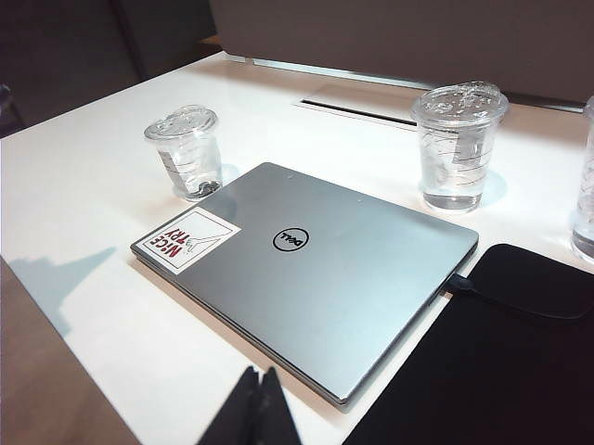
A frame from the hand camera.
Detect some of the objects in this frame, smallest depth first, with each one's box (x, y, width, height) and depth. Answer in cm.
1. black mouse pad: [344, 245, 250, 200]; 32.4 cm
2. black cable: [445, 273, 140, 47]; 38.8 cm
3. silver laptop: [132, 163, 346, 242]; 41.2 cm
4. clear plastic cup: [411, 82, 98, 131]; 41.3 cm
5. clear plastic cup: [145, 105, 77, 96]; 53.2 cm

